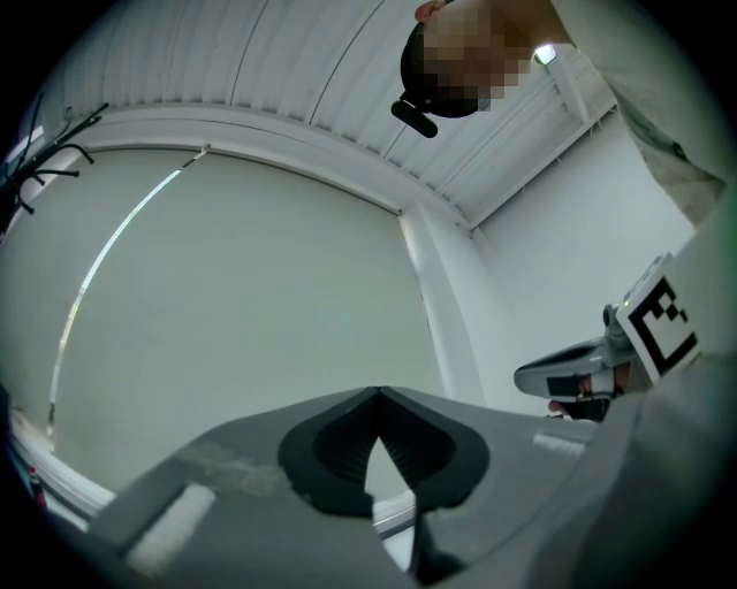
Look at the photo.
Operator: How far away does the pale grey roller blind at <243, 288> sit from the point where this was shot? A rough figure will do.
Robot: 0.56 meters
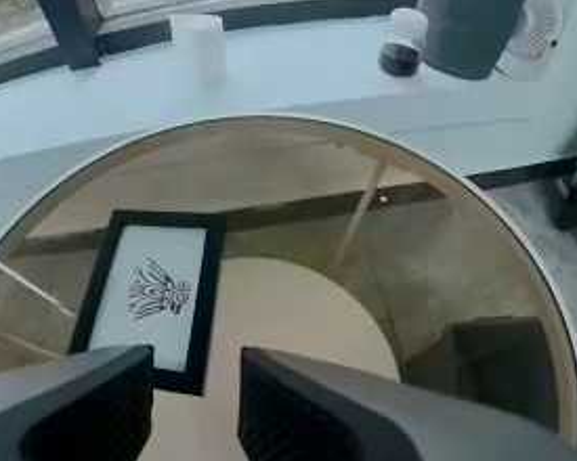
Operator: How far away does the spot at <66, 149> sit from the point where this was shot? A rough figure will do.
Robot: 0.41 meters
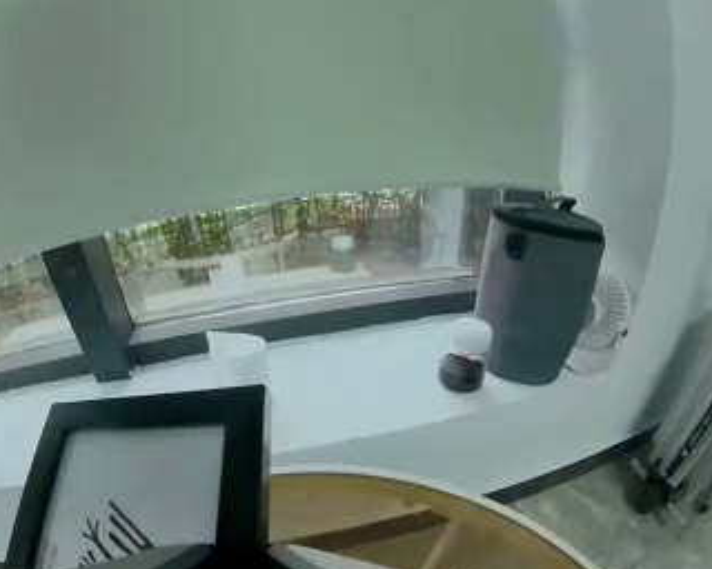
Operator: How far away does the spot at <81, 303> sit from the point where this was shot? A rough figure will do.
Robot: 0.44 meters
